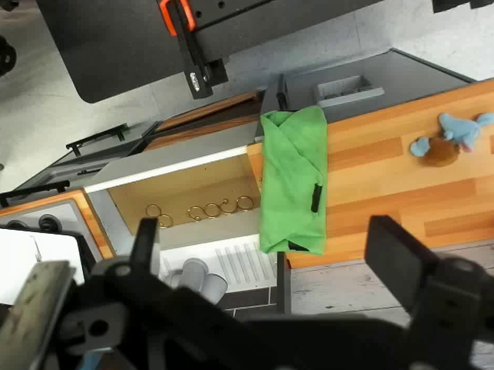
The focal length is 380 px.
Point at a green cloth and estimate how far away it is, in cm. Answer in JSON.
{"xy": [296, 129], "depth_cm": 58.6}
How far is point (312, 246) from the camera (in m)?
0.65
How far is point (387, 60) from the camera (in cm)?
87.3
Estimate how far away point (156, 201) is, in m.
0.82
